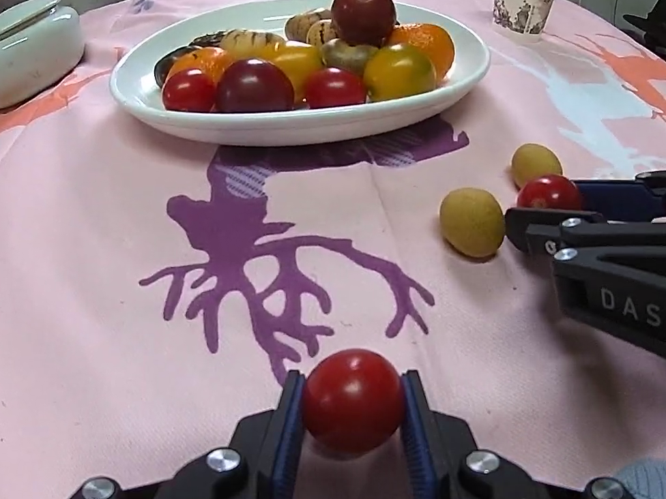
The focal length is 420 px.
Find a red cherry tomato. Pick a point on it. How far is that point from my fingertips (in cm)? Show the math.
Where the fingertips would meet: at (349, 384), depth ~ 13.1 cm
Red cherry tomato: at (352, 401), depth ~ 10.0 cm
Ahead = object depth - fingertip depth = 10.0 - 13.1 = -3.1 cm
Right of the fingertips ~ 0.1 cm
Down from the fingertips ~ -0.4 cm
Distance = sqrt(ahead**2 + right**2 + down**2) = sqrt((-3.1)**2 + 0.1**2 + (-0.4)**2) = 3.1 cm
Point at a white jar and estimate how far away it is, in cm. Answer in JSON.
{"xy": [30, 44], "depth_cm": 25.5}
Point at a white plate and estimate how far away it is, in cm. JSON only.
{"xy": [325, 125], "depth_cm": 17.5}
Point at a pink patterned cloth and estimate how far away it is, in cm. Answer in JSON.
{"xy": [64, 294], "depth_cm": 14.9}
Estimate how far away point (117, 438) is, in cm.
11.4
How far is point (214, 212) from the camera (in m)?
0.179
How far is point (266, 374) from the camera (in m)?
0.132
